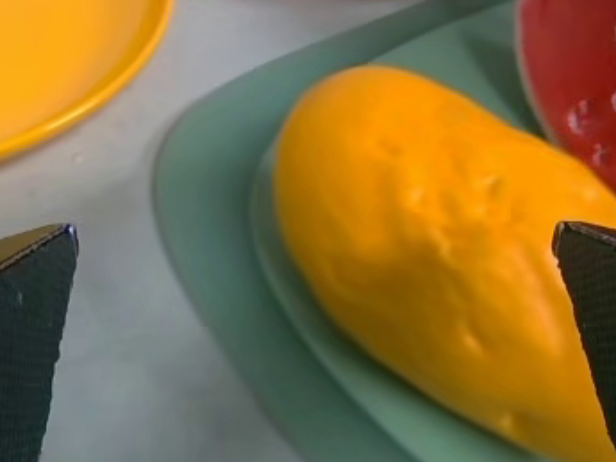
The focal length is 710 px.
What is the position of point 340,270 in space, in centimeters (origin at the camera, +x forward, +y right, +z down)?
(14.3, 0.6, 0.8)

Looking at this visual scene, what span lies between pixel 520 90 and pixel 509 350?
15.0 cm

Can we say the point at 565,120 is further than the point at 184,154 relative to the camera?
Yes

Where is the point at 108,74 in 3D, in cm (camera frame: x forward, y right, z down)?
(19.1, -5.6, -4.4)

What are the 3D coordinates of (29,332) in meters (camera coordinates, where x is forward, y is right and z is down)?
(0.082, -0.033, 0.012)

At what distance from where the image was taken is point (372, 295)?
0.462 feet

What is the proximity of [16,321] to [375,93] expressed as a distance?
0.094m

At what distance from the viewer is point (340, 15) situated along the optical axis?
257 mm

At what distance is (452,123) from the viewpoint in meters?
0.144

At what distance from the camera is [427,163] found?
0.137 metres

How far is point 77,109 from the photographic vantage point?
17.4 cm

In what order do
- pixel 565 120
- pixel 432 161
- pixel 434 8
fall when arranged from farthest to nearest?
pixel 434 8, pixel 565 120, pixel 432 161

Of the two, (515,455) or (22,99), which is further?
(22,99)

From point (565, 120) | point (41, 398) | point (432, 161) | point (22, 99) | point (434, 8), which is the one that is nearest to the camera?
point (41, 398)

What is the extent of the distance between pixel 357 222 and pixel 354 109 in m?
0.025

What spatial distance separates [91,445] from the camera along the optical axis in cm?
14.0

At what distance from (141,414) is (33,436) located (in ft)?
0.209

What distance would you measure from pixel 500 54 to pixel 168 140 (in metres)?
0.138

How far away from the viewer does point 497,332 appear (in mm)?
129

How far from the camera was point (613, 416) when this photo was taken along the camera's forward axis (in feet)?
0.303

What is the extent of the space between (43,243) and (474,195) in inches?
3.15

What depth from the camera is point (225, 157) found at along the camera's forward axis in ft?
0.638

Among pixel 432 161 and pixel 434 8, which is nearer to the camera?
pixel 432 161
